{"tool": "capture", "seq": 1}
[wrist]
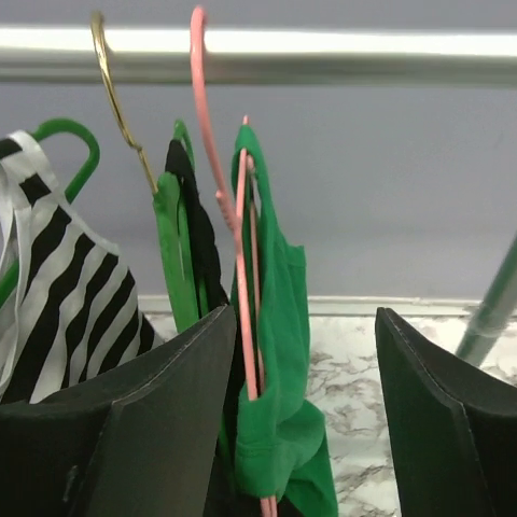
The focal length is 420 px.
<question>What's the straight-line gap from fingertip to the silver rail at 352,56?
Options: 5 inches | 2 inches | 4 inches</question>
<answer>4 inches</answer>
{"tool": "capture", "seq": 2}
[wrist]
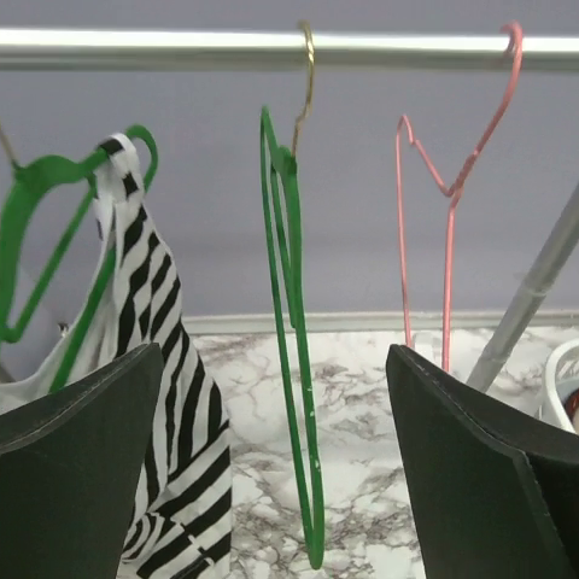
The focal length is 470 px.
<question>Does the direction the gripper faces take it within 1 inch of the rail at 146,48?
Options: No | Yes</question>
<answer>No</answer>
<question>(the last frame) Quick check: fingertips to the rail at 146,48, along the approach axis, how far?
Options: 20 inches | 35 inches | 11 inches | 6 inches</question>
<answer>6 inches</answer>
